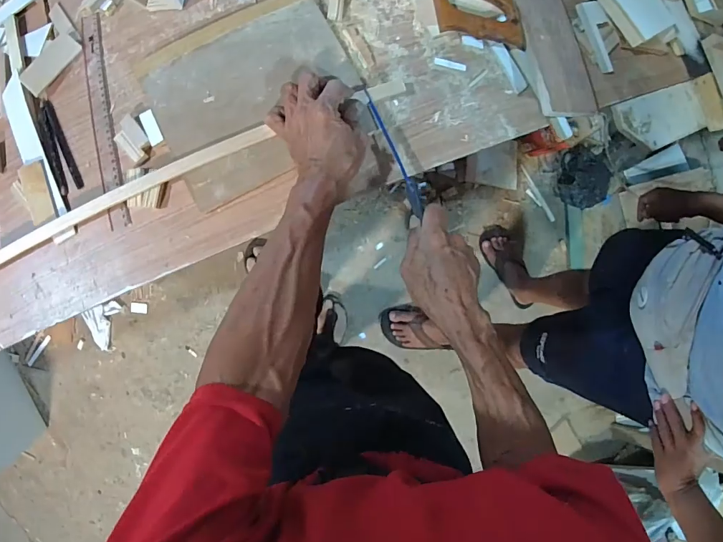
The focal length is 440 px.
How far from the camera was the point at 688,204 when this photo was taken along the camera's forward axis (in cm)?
70.3

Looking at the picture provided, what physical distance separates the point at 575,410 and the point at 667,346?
1135 mm

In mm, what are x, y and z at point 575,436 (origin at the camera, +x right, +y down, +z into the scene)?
(887, 666, 1557)

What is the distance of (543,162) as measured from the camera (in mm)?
1370

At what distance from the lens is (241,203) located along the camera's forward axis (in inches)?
19.14

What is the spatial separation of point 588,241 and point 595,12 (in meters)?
1.036

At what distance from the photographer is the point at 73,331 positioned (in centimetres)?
116.6

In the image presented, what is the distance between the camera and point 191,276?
1.219 m

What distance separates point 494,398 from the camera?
40.4 centimetres

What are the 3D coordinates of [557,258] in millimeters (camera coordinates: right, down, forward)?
(688, -41, 1437)

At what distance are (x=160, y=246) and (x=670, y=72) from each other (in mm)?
876

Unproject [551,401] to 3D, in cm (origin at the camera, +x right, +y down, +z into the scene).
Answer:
(71.7, 48.2, 148.6)

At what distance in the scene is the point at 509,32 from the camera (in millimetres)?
466

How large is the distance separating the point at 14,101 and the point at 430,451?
67.2 centimetres

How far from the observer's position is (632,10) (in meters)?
0.483

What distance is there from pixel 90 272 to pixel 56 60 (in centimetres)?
29.1

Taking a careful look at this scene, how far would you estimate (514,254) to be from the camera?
1.397 metres

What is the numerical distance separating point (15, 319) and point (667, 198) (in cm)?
113.9
